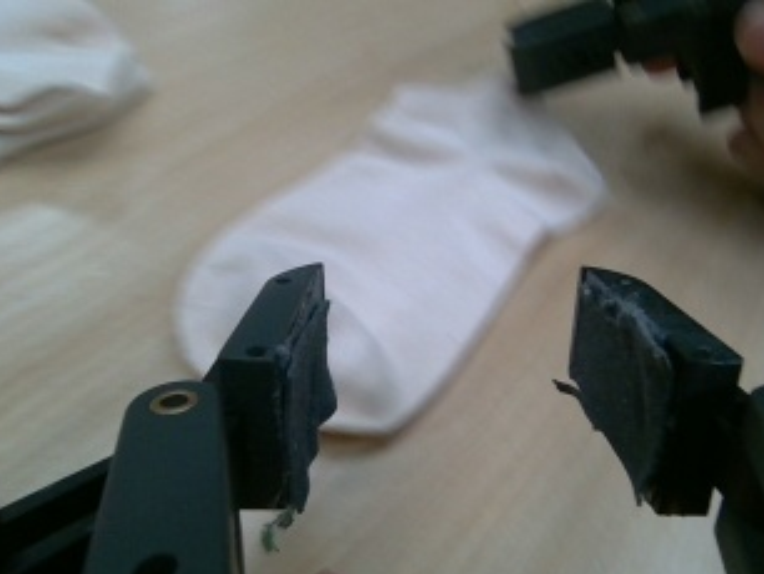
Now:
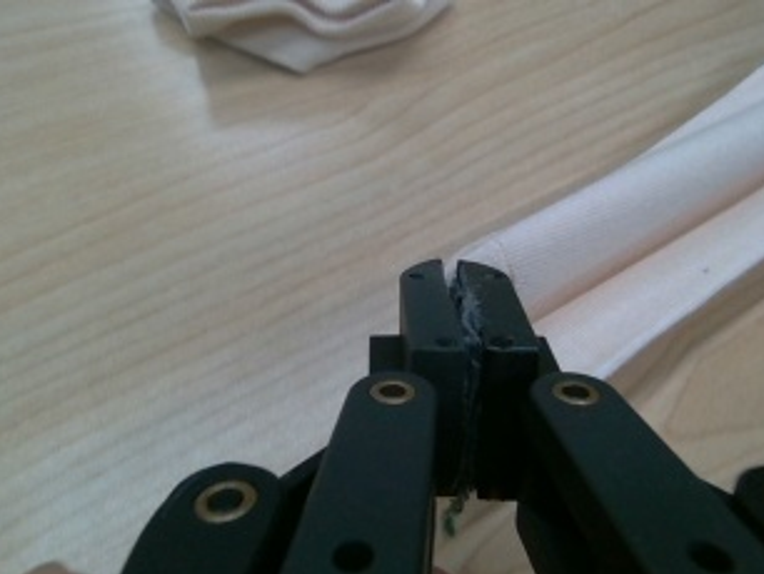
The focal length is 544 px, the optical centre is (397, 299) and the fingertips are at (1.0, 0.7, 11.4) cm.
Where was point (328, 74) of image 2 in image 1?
[15, 168]
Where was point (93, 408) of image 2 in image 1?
out of view
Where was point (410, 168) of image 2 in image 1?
[116, 251]
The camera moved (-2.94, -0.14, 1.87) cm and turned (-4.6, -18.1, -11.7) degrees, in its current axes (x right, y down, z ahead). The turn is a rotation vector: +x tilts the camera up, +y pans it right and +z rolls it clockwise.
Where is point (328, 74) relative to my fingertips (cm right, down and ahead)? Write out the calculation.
Match in image 1: (15, 168)
Lens distortion: small
Corrected for the turn = (15, 168) rotated by (4.6, 18.1, 11.7) degrees = (257, 92)
Shift in x = 257 - 328 = -71 px
Pixels from centre = 257 - 397 = -140 px
Depth = (focal length * move right - pixels from centre * move ahead) / shift = (544 * (-2.94) - (-140) * 1.87) / (-71) = (-1599.36 - (-261.8)) / (-71) = -1337.56 / (-71) = 18.8 cm
Right of the camera = (x - centre x) * depth / focal length = (328 - 397) * 18.8 / 544 = -2.4 cm
Down from the camera = (y - centre y) * depth / focal length = (74 - 299) * 18.8 / 544 = -7.8 cm
Offset = (right, down, depth) - fingertips = (-2.4, -7.8, 18.8) - (1.0, 0.7, 11.4) = (-3.4, -8.5, 7.4) cm
Between the fingers? no
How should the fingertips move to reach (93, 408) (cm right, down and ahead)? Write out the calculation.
Match in image 1: out of view, so can't triangulate
Depth by eye: about 12.3 cm
Right of the camera = (x - centre x) * depth / focal length = (93 - 397) * 12.3 / 544 = -6.9 cm
Down from the camera = (y - centre y) * depth / focal length = (408 - 299) * 12.3 / 544 = 2.5 cm
Offset = (right, down, depth) - fingertips = (-6.9, 2.5, 12.3) - (1.0, 0.7, 11.4) = (-7.9, 1.8, 0.9) cm
Between the fingers? no
